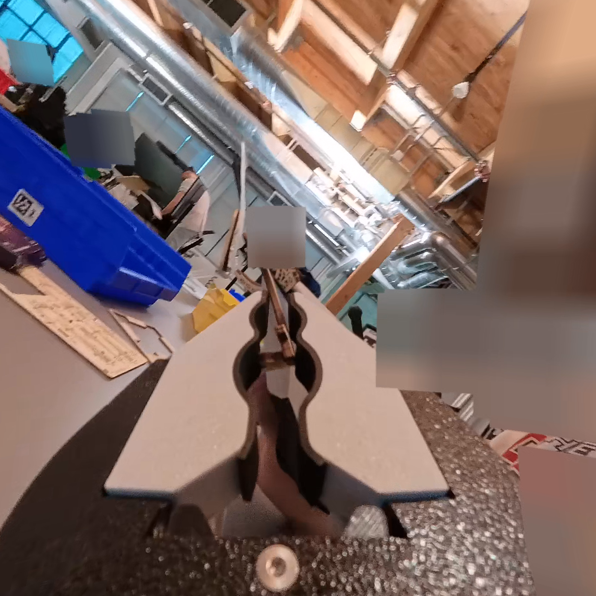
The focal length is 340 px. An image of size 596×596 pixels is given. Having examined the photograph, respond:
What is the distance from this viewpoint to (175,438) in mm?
69

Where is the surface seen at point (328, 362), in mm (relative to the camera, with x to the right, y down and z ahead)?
(8, 19, 95)

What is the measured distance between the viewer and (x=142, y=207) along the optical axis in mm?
4133

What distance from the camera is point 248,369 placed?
9.7 centimetres

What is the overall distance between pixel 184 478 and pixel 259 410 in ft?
0.511

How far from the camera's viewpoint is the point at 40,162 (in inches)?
16.89

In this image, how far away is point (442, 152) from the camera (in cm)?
391.6

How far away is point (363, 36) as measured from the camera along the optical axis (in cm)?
365.0

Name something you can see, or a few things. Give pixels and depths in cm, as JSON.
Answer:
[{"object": "blue bin", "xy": [64, 205], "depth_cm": 42.5}, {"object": "cut-out wooden sheet", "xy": [60, 311], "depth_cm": 31.9}]

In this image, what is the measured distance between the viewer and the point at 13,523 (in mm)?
54

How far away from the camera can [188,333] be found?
2.132 ft

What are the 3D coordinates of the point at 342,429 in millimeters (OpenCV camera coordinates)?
(10, 30, 74)

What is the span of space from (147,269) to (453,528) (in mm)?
634

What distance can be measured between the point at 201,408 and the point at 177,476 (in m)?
0.018
